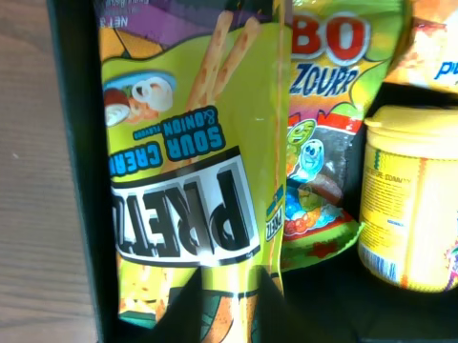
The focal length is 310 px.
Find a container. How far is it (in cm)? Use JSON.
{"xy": [432, 144], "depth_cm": 13.7}
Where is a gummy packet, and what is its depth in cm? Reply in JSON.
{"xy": [347, 30], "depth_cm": 13.9}
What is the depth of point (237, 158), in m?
0.120
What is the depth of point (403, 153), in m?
0.144
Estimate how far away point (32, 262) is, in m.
0.209
